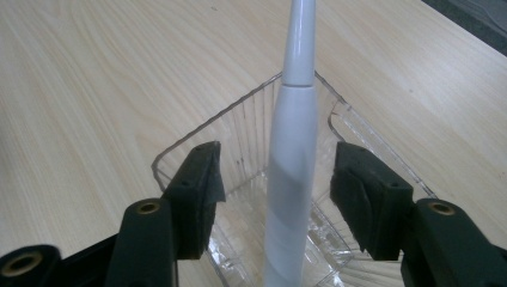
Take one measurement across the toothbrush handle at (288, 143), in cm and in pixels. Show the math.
Physical size ≈ 2.1 cm
Opposite edges: (271, 142), (316, 145)
Size in the image = √((316 − 271)² + (145 − 142)²) = 45 px
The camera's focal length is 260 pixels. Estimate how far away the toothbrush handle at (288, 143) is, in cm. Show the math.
Depth = focal length × physical size ÷ size in the image = 260 × 2.1 ÷ 45 = 12.1 cm
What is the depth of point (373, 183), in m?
0.075
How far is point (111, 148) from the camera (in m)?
0.236
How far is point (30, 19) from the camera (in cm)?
30.0
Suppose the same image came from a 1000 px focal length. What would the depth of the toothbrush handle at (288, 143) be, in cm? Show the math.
Depth = focal length × physical size ÷ size in the image = 1000 × 2.1 ÷ 45 = 46.7 cm
